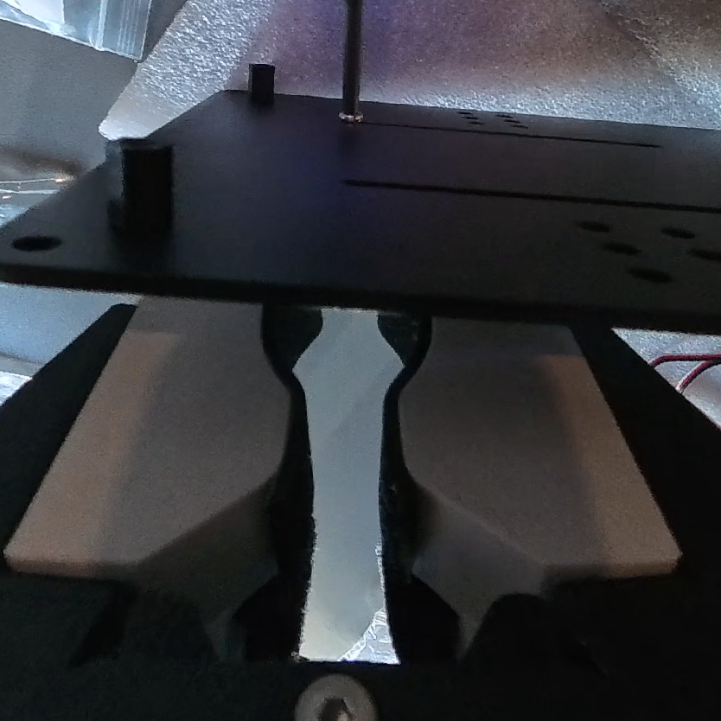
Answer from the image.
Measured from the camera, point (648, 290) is 0.065 meters away.
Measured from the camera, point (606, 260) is 0.072 meters away.
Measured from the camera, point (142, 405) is 0.083 meters away.
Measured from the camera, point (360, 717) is 0.058 meters away.
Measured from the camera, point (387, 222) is 0.076 meters away.
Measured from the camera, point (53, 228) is 0.065 meters away.
